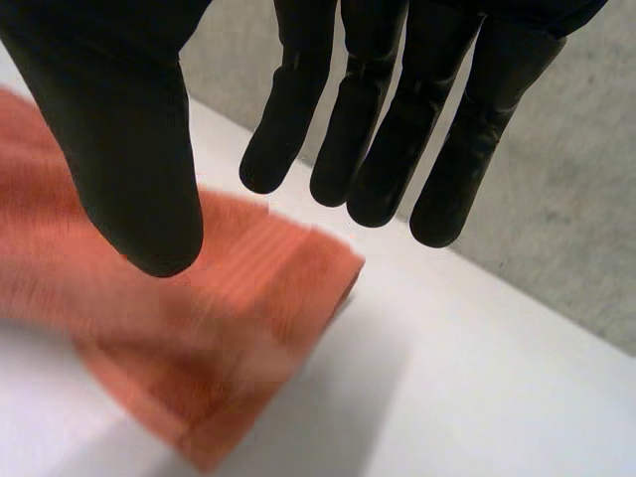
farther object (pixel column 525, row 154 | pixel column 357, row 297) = pixel column 525, row 154
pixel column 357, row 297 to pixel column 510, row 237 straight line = 27.1 cm
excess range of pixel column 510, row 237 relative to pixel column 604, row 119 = 7.1 cm
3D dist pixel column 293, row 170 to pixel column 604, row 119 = 39.8 cm
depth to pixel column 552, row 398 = 37.7 cm
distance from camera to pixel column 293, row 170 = 58.9 cm
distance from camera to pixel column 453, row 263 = 52.1 cm
